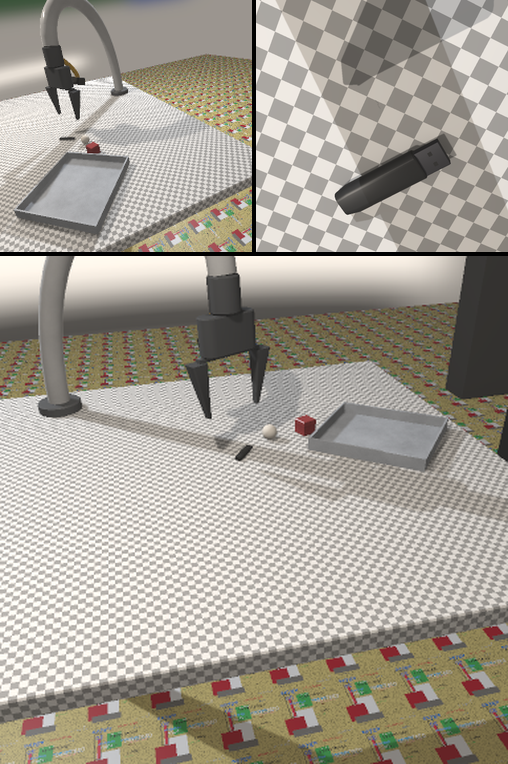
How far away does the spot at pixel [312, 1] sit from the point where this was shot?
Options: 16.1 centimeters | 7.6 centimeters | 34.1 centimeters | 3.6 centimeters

16.1 centimeters

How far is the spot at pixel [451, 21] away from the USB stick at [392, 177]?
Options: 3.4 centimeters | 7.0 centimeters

7.0 centimeters

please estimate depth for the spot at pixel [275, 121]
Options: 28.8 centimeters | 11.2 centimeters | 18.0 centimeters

18.0 centimeters

